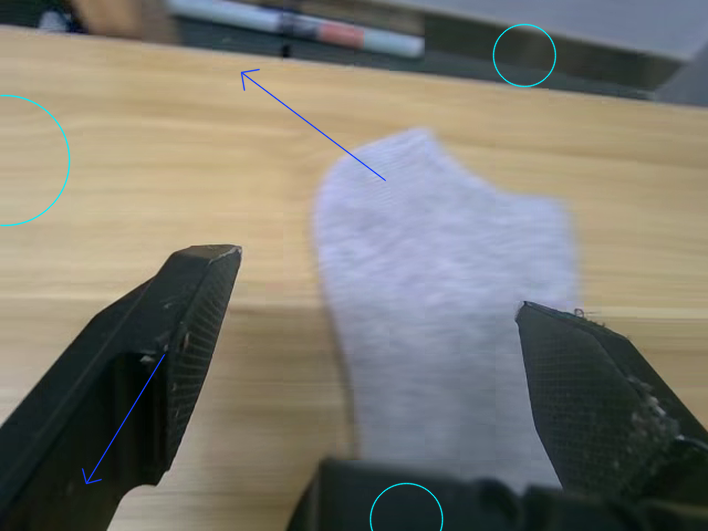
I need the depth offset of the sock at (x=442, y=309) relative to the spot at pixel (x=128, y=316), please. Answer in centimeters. Around 7.8 centimeters
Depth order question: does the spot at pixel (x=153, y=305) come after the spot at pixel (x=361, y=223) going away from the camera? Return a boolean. False
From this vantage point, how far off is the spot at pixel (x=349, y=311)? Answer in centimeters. Around 14.5 centimeters
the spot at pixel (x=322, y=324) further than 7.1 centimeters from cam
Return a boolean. True
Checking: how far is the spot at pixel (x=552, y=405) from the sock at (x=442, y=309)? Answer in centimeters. Around 5.9 centimeters
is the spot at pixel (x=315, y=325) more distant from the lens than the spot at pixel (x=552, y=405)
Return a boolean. True
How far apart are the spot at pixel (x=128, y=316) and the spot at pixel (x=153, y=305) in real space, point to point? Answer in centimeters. Around 0.4 centimeters
